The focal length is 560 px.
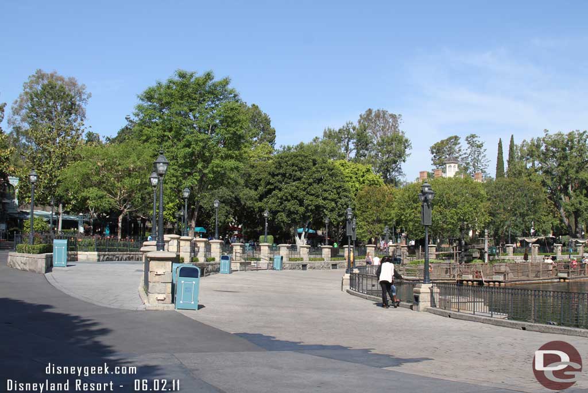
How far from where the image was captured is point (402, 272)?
148 ft

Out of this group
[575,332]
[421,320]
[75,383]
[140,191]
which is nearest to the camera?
[75,383]

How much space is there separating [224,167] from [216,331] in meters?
38.2

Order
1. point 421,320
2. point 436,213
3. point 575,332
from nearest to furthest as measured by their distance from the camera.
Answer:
point 575,332 < point 421,320 < point 436,213

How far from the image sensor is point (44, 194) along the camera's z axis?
47.9 metres

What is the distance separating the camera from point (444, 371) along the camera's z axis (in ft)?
32.1

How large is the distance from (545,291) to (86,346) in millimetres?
13038

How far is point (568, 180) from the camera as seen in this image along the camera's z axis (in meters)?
75.3

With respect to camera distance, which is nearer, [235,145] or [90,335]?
[90,335]

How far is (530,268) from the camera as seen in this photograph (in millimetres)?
48156

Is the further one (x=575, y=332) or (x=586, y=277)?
(x=586, y=277)

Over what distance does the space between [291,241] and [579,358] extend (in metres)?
60.0

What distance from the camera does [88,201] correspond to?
44.3 meters

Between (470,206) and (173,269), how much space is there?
46937 mm

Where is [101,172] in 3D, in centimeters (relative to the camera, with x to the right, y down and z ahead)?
(-1526, -192, 4466)

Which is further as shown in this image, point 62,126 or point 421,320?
point 62,126

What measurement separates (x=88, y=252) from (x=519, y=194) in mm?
54773

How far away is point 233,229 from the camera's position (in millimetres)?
69812

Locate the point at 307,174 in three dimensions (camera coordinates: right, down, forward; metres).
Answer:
(1.47, -2.44, 61.25)

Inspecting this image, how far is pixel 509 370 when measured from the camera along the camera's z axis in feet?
33.0

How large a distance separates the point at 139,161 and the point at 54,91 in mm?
26960

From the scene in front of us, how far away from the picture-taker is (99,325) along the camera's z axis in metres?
12.1

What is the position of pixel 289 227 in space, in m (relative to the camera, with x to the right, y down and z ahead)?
(-0.55, 3.48, 63.06)
